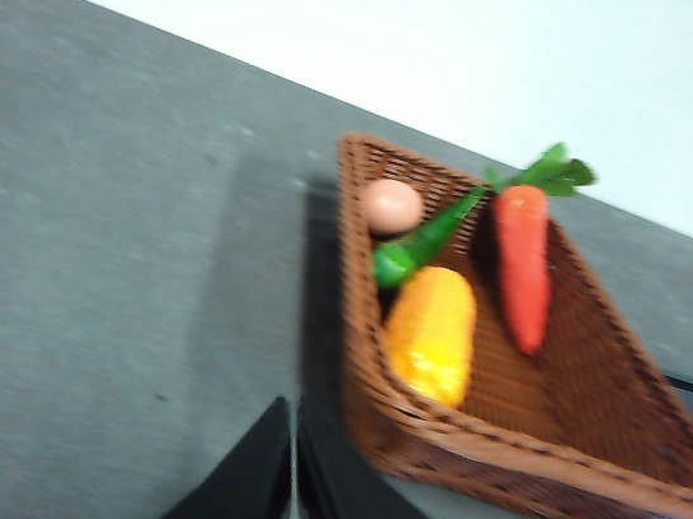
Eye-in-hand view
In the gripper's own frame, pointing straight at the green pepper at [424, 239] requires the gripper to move down.
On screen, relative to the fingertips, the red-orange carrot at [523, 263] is higher.
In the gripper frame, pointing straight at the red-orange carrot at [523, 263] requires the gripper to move down.
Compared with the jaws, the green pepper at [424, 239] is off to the right.
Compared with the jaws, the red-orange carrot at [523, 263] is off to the right.
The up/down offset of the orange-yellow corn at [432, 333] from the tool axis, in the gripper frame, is 5.6 cm down.
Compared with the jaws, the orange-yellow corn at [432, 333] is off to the right.
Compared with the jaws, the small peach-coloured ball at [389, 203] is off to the right.
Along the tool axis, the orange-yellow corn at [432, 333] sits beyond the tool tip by 14.9 cm.
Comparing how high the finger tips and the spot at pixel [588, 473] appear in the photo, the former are higher.
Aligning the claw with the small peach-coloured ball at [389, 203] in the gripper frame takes 7.0 cm right and 3.2 cm down.
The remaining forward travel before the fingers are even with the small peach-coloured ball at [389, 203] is 31.6 cm.
